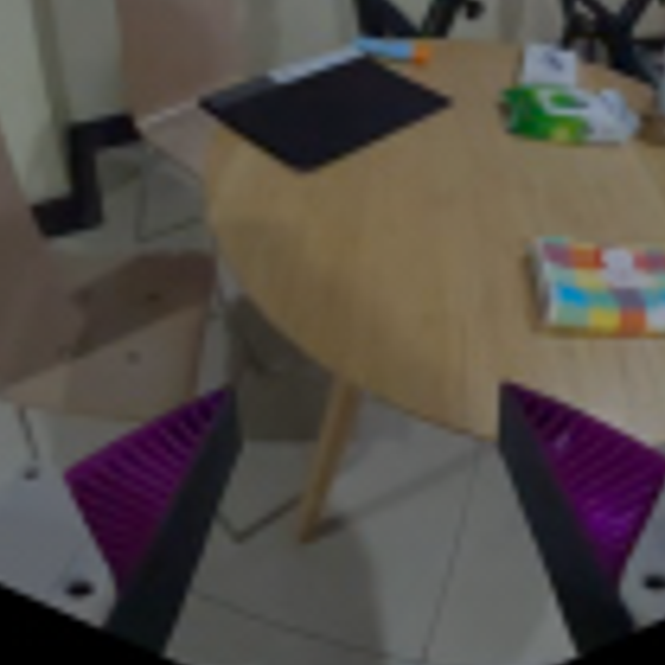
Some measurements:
[request] How far is the folded towel seen at (649, 290) from where the picture was taken? Use feet.
[reply] 1.7 feet
[request] How far back from the lens is the spot at (265, 22)? Use feet.
[reply] 6.9 feet
[request] What is the depth value of the round wooden table seen at (425, 252)? Use feet.
[reply] 1.9 feet
[request] From the camera's point of view, is the spot at (463, 438) or the spot at (226, 207) farther away?
[reply] The spot at (463, 438)
